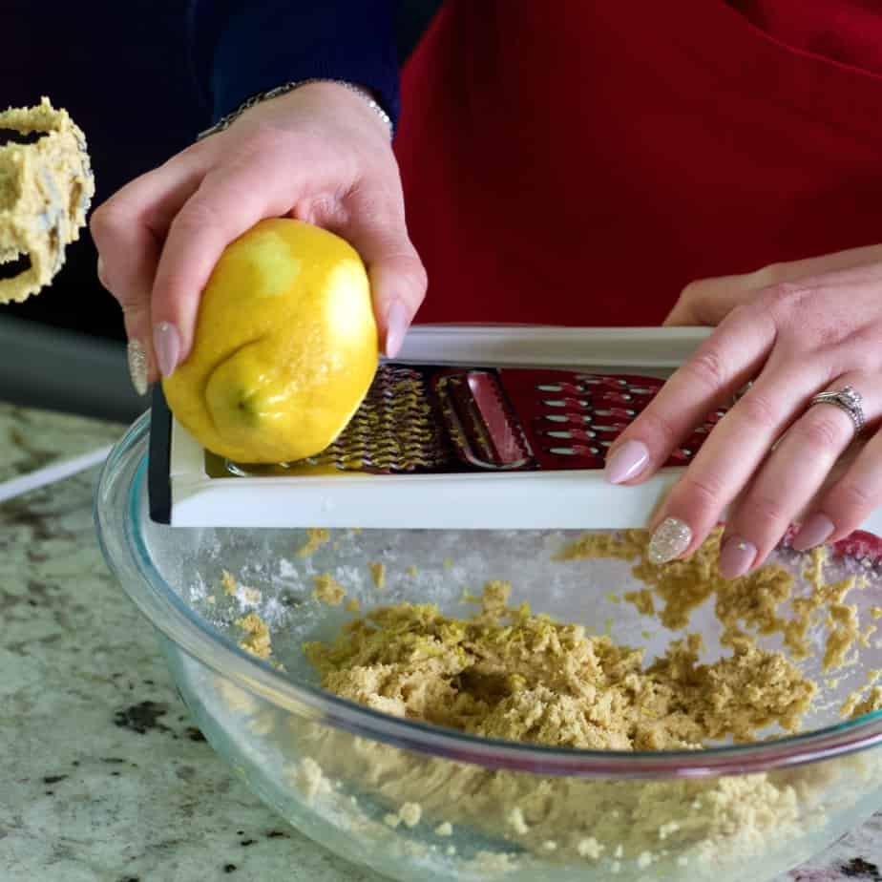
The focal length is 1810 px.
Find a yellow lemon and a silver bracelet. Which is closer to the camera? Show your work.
Yellow lemon: at (279, 346), depth ≈ 51.9 cm
Silver bracelet: at (287, 89), depth ≈ 67.0 cm
Comparison: 51.9 < 67.0
Answer: yellow lemon
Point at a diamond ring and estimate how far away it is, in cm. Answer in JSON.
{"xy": [845, 404], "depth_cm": 57.0}
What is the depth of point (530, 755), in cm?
47.7
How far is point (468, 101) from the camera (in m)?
0.843
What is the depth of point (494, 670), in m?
0.600
